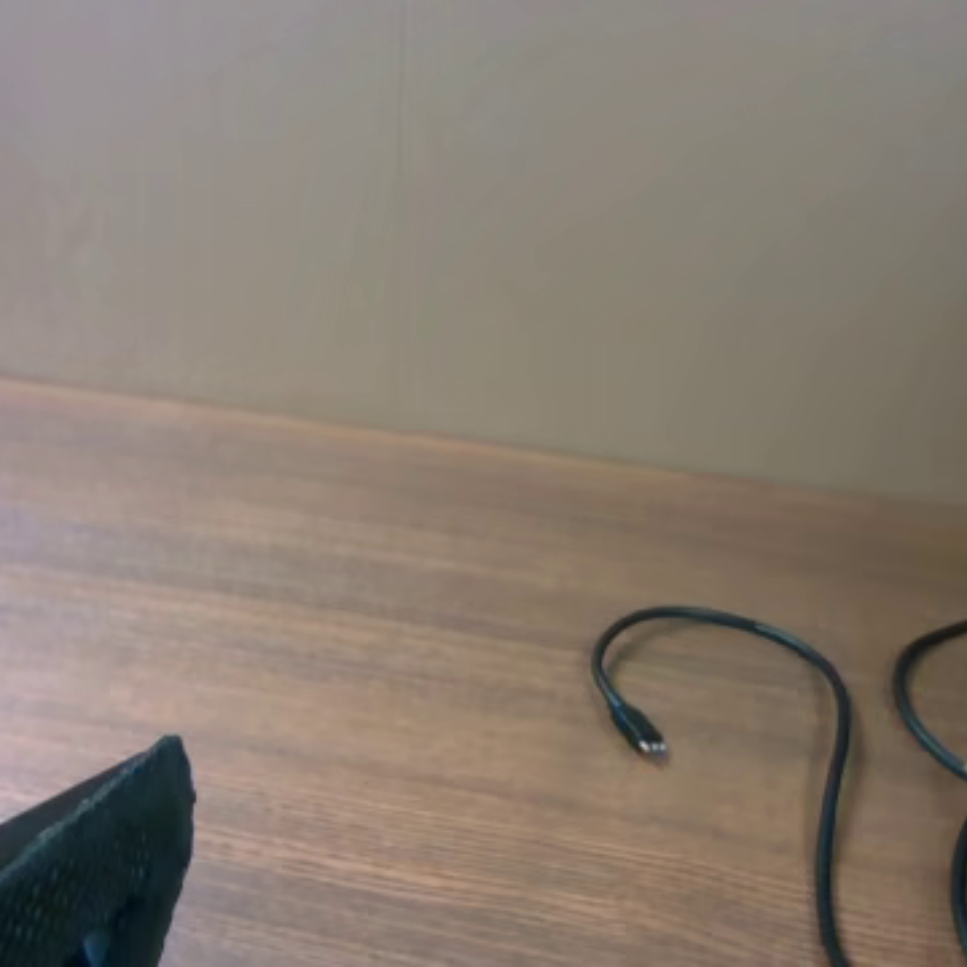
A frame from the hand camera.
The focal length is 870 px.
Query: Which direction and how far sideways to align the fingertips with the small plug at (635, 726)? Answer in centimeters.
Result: It comes to 0.6cm right.
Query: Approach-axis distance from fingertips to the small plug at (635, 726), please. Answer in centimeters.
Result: 22.7cm more.
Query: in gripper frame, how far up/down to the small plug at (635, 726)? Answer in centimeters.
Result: It's 18.2cm down in the gripper's frame.
